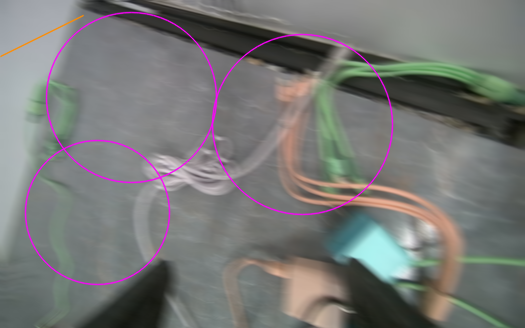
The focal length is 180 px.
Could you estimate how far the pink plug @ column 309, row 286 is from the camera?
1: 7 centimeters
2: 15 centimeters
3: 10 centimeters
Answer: 2
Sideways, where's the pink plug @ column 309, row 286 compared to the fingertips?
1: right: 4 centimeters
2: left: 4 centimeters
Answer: 1
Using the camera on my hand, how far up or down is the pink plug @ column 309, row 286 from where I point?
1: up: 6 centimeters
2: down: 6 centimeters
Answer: 2
